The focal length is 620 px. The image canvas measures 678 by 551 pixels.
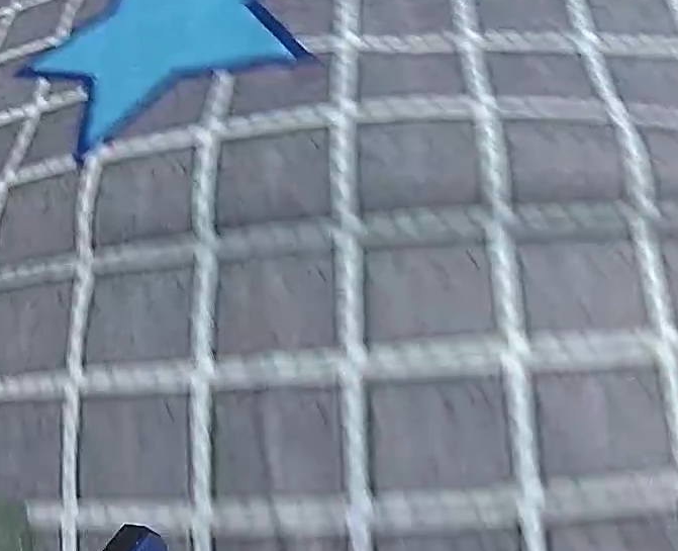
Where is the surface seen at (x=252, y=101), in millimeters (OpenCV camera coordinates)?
(-32, -63, 219)

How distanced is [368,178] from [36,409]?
5.10 inches

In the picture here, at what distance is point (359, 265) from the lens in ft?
0.608

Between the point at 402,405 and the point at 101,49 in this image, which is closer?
the point at 402,405

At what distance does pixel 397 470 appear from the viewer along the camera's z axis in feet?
0.523

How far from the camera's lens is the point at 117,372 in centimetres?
18.1

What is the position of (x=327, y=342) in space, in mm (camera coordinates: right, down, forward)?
(-3, 19, 176)

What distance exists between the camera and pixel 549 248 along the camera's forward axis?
18.1 cm

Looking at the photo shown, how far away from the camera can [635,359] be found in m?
0.163

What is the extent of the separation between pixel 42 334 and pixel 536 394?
156mm

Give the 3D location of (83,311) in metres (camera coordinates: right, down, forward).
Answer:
(-0.084, 0.010, 0.191)

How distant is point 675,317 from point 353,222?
10.3 centimetres

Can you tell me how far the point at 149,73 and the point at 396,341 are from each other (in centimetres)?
15.0

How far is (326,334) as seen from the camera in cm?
17.7

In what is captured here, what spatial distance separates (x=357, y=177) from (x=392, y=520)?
0.347 ft

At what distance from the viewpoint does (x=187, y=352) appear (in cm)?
18.0

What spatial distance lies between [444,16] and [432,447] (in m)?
0.163

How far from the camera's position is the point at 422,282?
7.12 inches

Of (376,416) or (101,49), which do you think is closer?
(376,416)

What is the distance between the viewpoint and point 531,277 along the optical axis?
0.582 ft

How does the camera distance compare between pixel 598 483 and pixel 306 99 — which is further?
pixel 306 99
